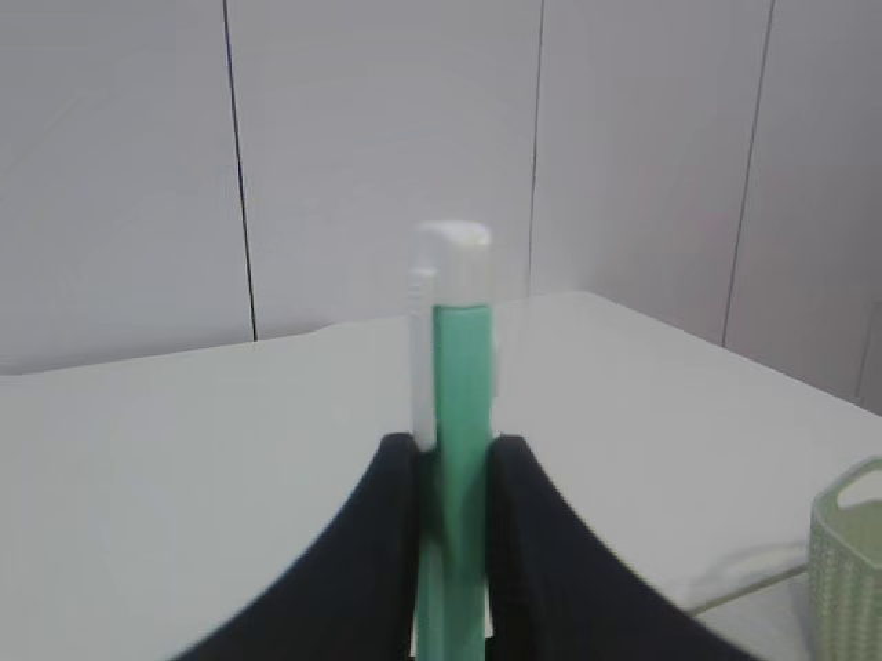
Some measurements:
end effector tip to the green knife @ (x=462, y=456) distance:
1 cm.
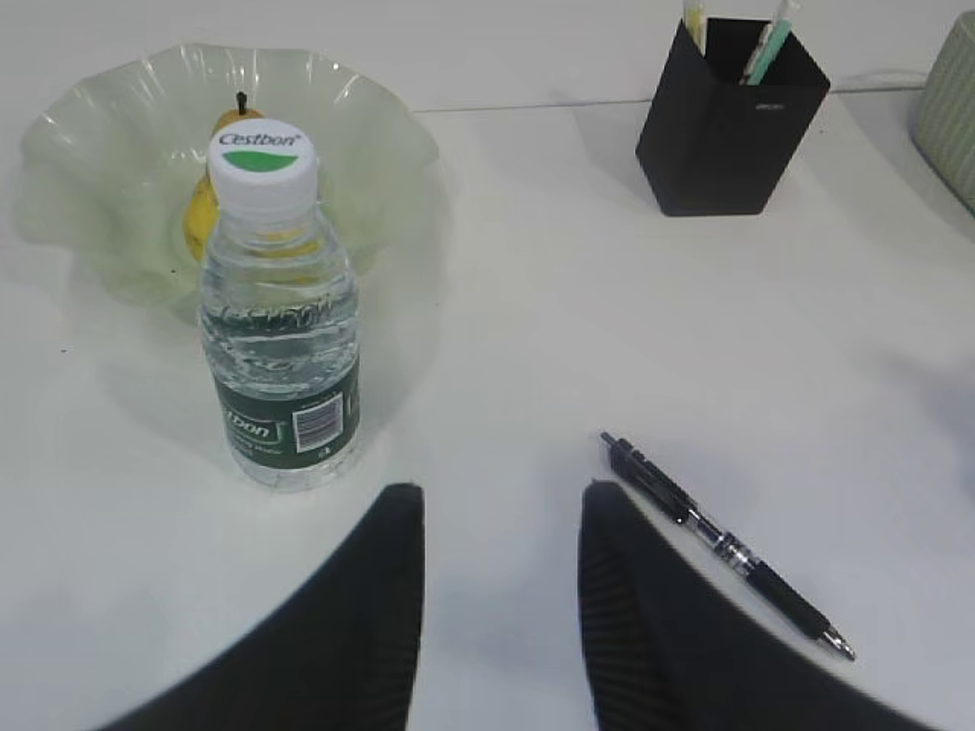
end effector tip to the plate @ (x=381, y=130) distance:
38 cm.
